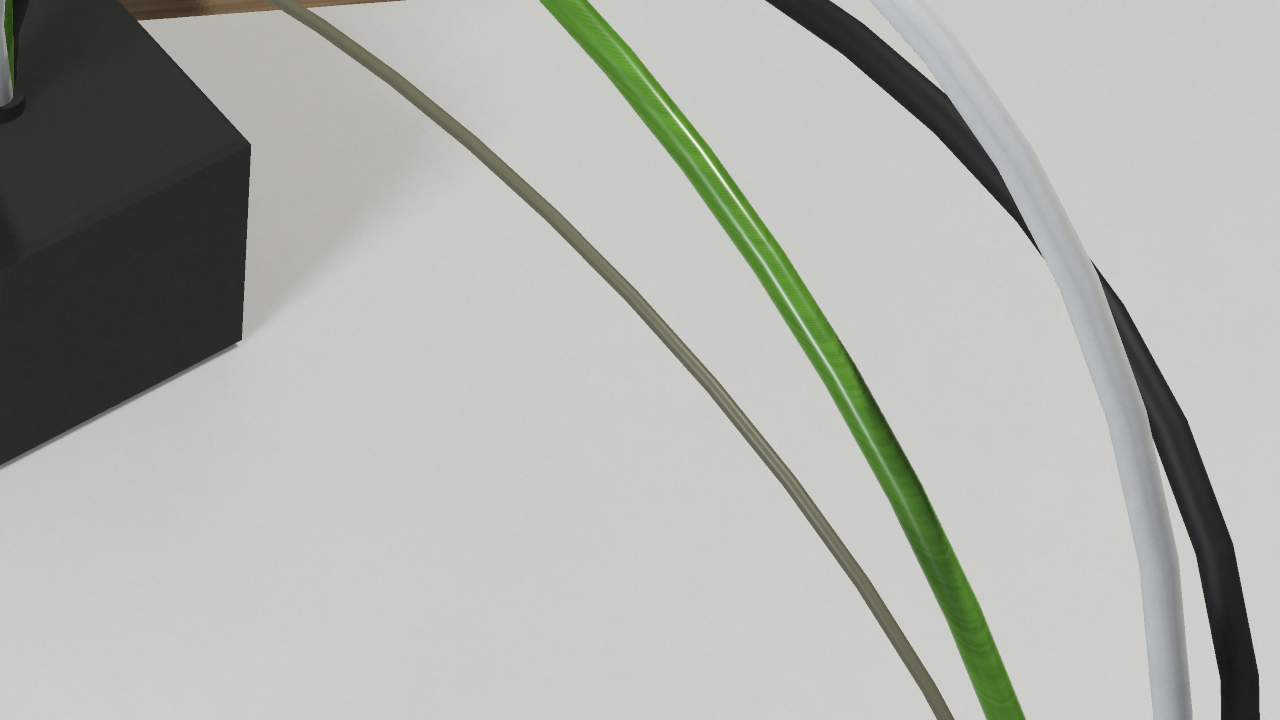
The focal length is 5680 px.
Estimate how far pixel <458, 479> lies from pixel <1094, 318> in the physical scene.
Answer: 40 centimeters
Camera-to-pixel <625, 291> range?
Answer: 115 centimeters
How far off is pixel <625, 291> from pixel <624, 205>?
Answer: 34 centimeters
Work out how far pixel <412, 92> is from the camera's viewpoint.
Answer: 118 centimeters
